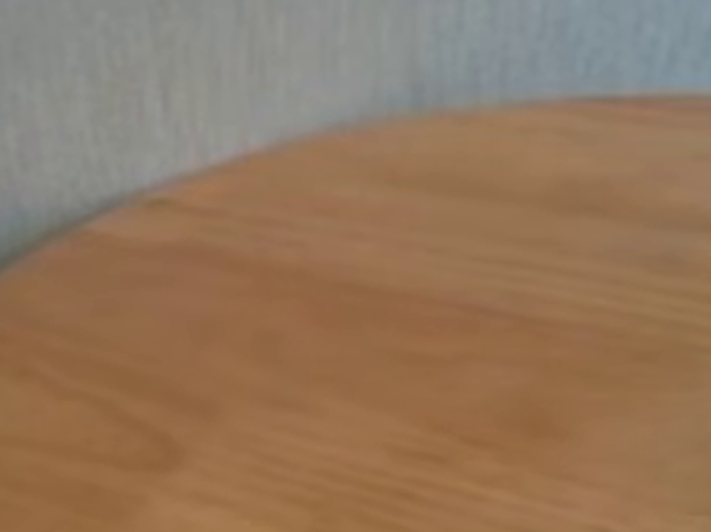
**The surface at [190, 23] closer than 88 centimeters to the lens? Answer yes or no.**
yes

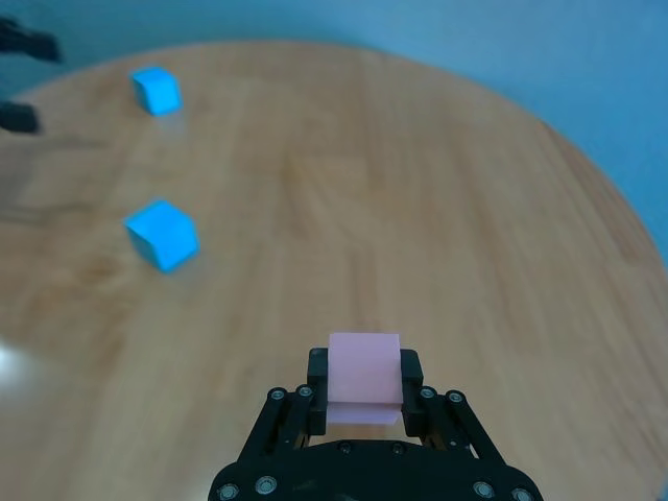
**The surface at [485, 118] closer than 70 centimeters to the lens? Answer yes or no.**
yes

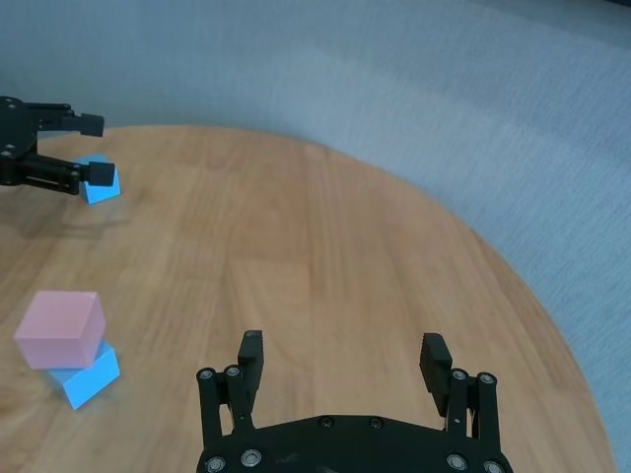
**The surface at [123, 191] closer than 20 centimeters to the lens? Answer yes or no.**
no

